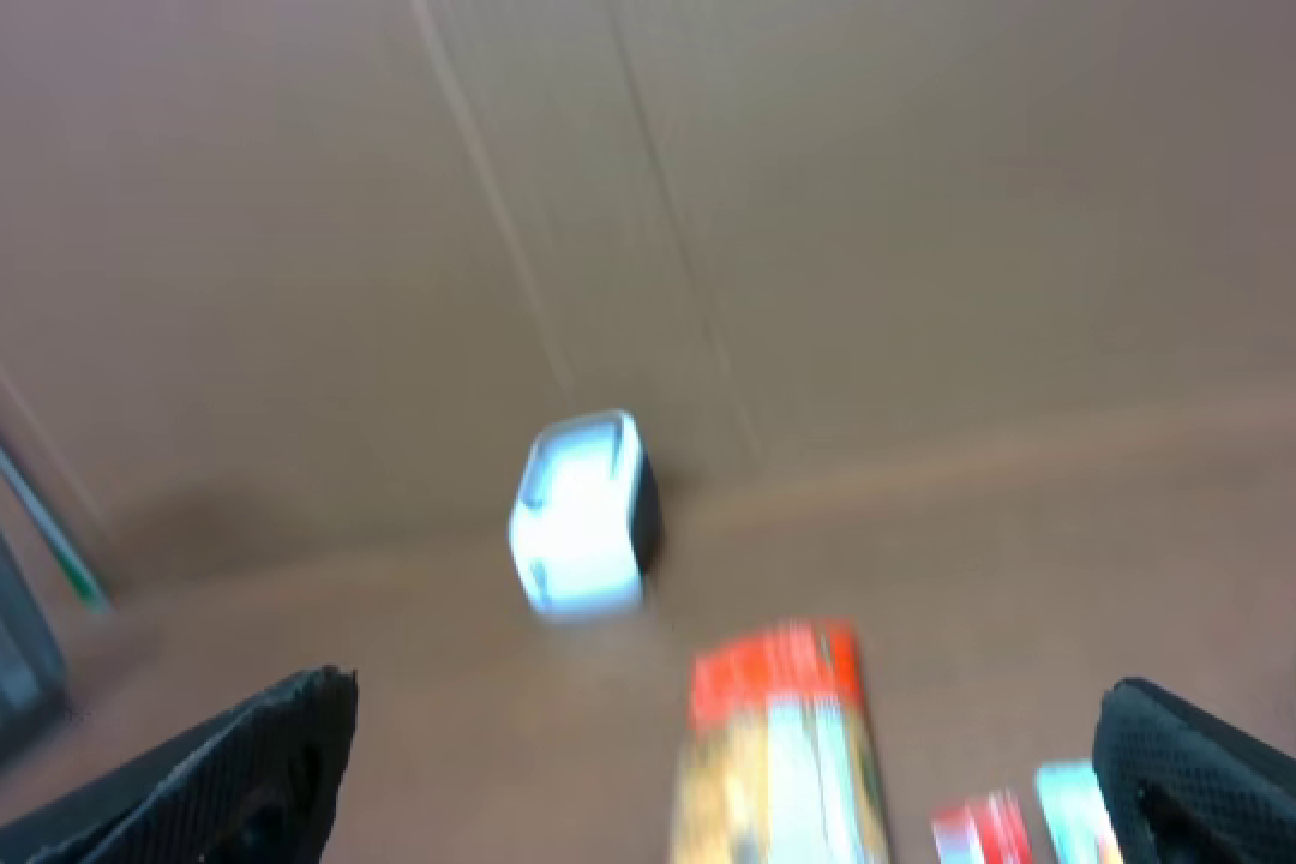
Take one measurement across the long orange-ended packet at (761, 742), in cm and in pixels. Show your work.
Actual size ≈ 8.1 cm
Opposite edges: (687, 742), (867, 742)
Size in the image = 867 - 687 = 180 px
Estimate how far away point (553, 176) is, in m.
0.600
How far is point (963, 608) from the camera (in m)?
0.421
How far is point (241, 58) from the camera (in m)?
0.612
